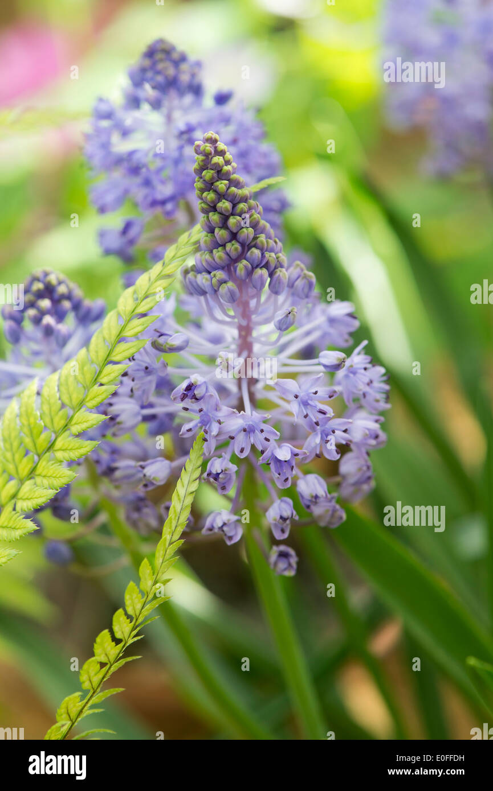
How far apart are the blue flower cluster at pixel (241, 382) and the green stem at pixel (284, 632) in real space, point to point? Measure in inches. Tell me briefly.
roughly 3.0 inches
What's the depth to the fern leaflet at pixel (132, 608)? Measure in inches. Tell me briefly.
About 10.1 inches from the camera.
From the camera's viewpoint, is the green stem at pixel (284, 632) closer in than the spot at (44, 420)? Return a boolean.
false
The blue flower cluster at pixel (241, 382) is less than 7 inches from camera, true? Return a boolean.
false
Which of the two, the spot at (214, 421) or the spot at (464, 506), is further from the camera? Answer in a sentence.
That would be the spot at (464, 506).
What distance separates the spot at (160, 361) from the camera? Measure in inches. Tell me briefly.
10.4 inches.
The spot at (160, 361) and the fern leaflet at pixel (132, 608): distance? Measure in inches. Answer in a sentence.
It comes to 2.4 inches.
